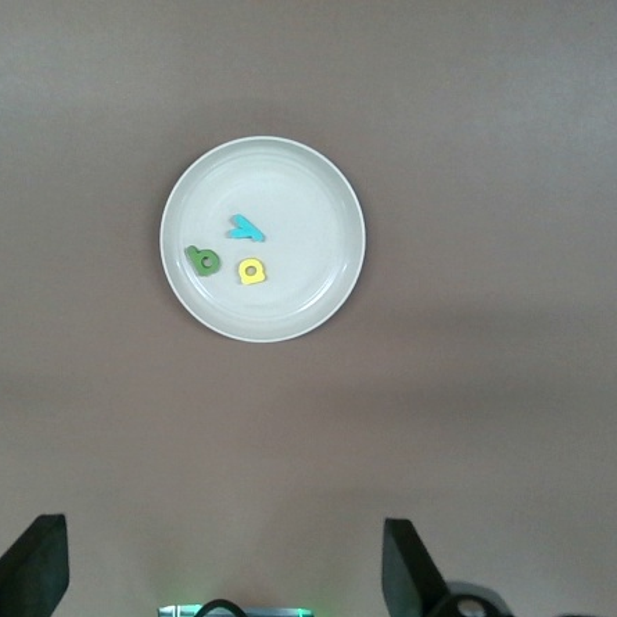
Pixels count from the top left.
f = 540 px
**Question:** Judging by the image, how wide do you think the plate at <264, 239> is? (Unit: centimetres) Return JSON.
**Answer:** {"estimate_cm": 19.7}

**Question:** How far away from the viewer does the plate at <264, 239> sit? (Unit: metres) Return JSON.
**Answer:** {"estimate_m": 0.536}

